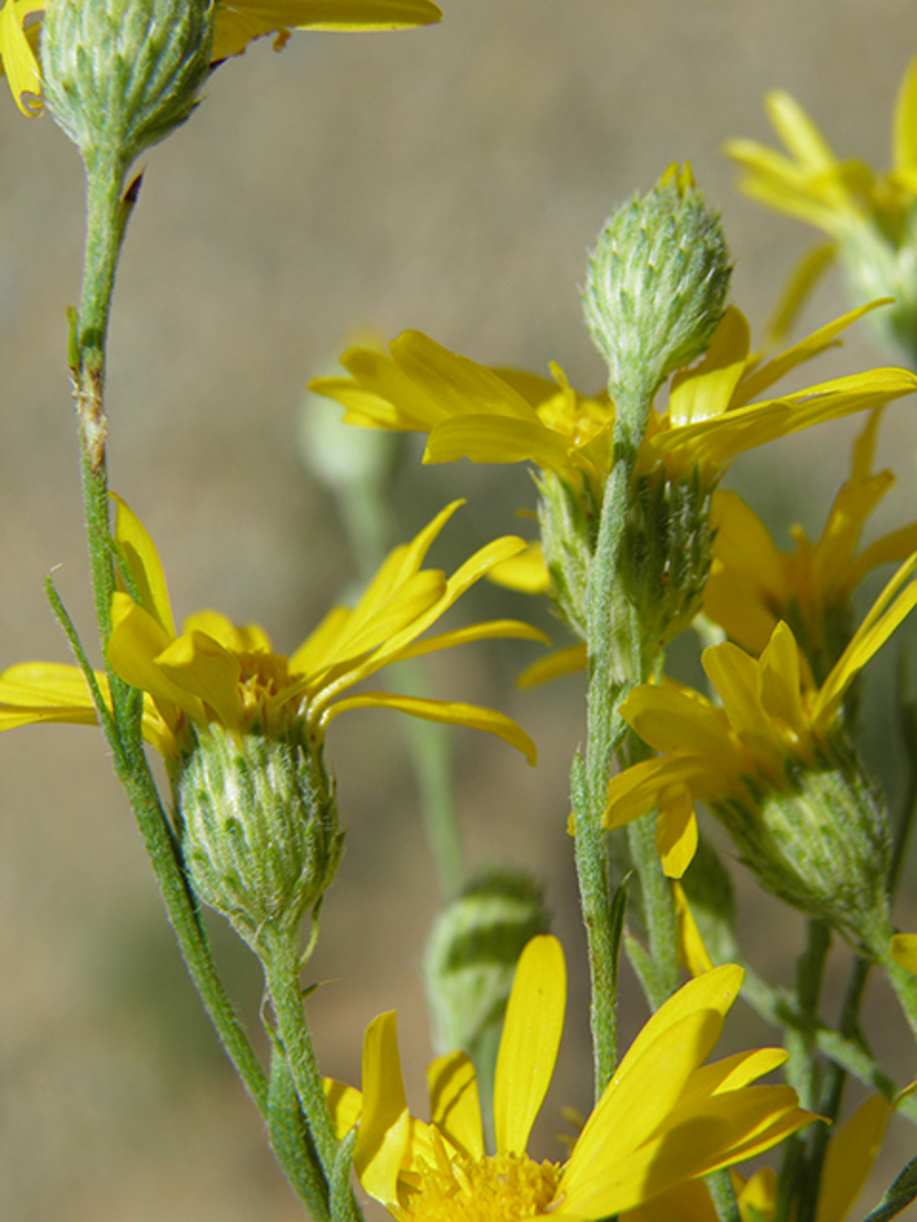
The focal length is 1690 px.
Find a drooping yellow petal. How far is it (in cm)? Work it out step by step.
Position in the image: (688, 1148)
Opposite edges: (570, 1203), (795, 1098)
Apparent size = √((795 − 570)² + (1203 − 1098)²) = 248 px
Physical size ≈ 1.2 cm
Depth = focal length × physical size ÷ apparent size = 1690 × 1.2 ÷ 248 = 8.2 cm
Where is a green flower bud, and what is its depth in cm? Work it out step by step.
Position in the image: (656, 289)
Opposite edges: (635, 443), (684, 168)
Apparent size = √((684 − 635)² + (443 − 168)²) = 279 px
Physical size ≈ 1.6 cm
Depth = focal length × physical size ÷ apparent size = 1690 × 1.6 ÷ 279 = 9.7 cm
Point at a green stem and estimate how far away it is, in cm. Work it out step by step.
Position in the image: (102, 589)
Opposite edges: (86, 168), (262, 1108)
Apparent size = √((262 − 86)² + (1108 − 168)²) = 956 px
Physical size ≈ 5.2 cm
Depth = focal length × physical size ÷ apparent size = 1690 × 5.2 ÷ 956 = 9.2 cm
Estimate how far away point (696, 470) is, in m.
0.104
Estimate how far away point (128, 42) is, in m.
0.095
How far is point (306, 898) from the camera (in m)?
0.099
